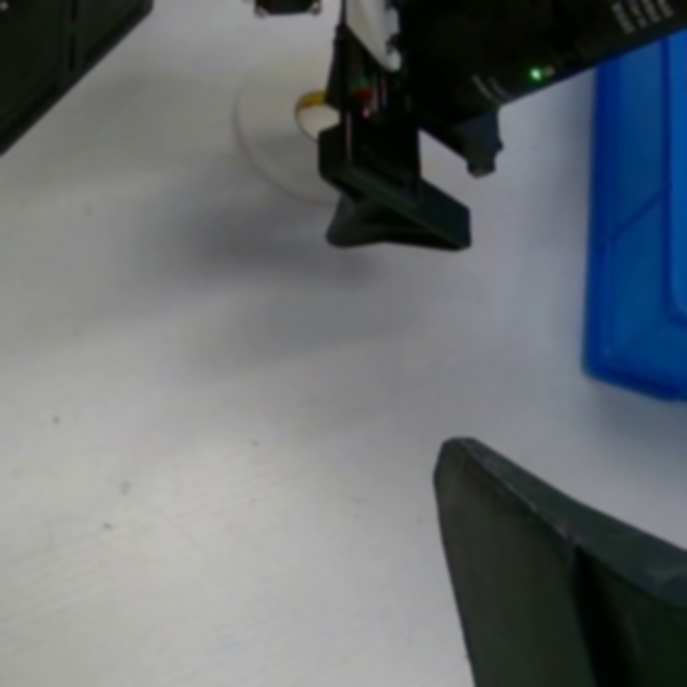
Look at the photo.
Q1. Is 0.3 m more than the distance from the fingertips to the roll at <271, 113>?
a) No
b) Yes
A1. a

